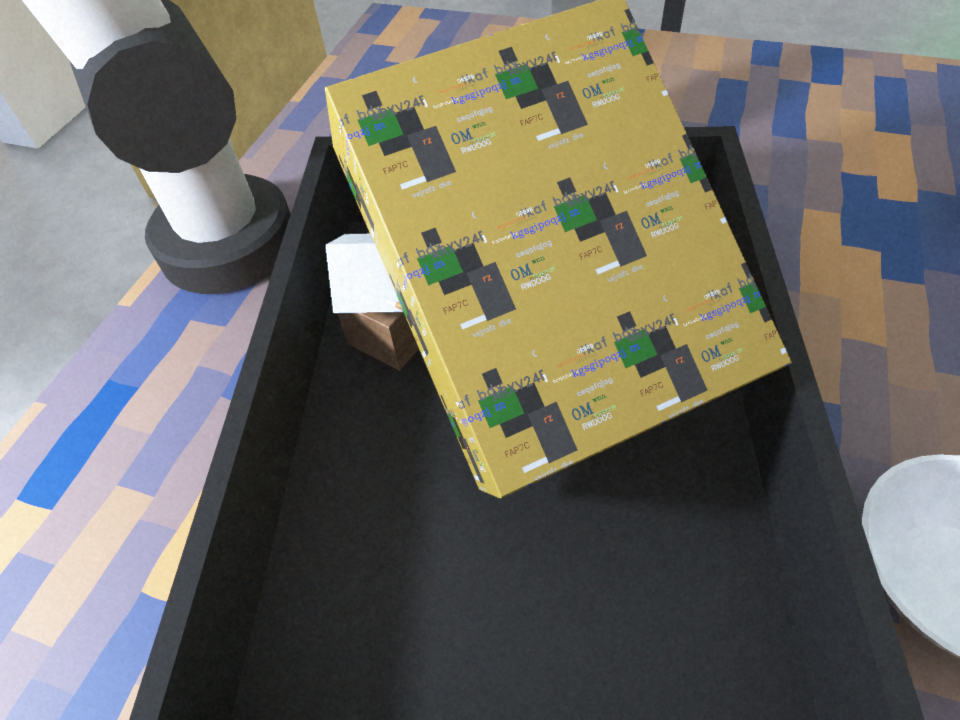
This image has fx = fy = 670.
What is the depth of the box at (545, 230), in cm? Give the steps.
Actual size ≈ 20.1 cm
Endpoints: (460, 44), (638, 433)
Apparent size = √((638 − 460)² + (433 − 44)²) = 428 px
Distance = focal length × actual size ÷ apparent size = 670 × 20.1 ÷ 428 = 31.5 cm
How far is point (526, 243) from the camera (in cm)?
31.0
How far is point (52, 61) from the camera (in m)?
1.740
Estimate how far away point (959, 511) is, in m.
0.360
